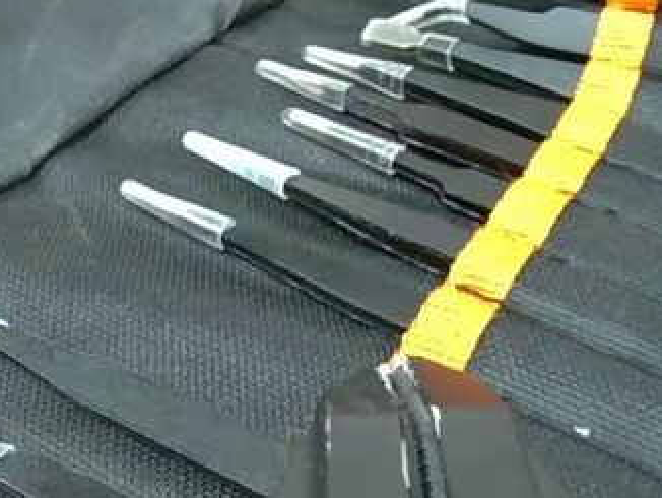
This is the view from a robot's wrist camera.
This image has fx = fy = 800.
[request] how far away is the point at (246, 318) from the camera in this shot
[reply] 0.127 meters
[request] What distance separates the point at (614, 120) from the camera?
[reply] 0.160 meters
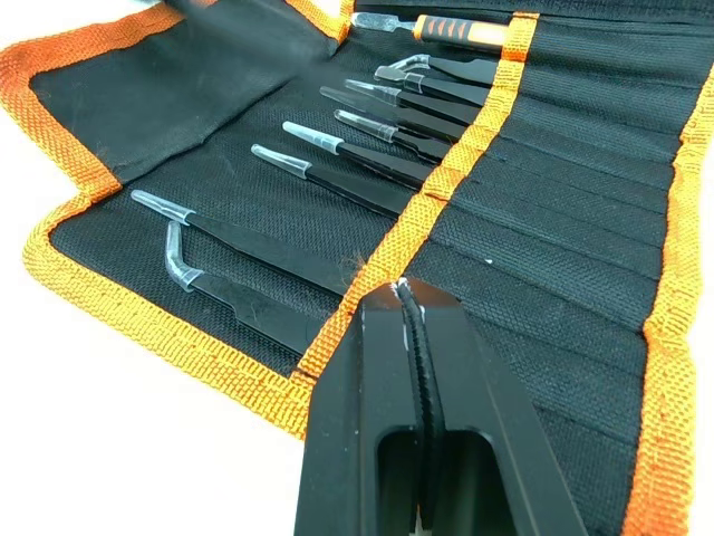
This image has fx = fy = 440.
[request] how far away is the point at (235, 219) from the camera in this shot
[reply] 0.130 meters
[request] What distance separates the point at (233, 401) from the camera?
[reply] 0.094 meters
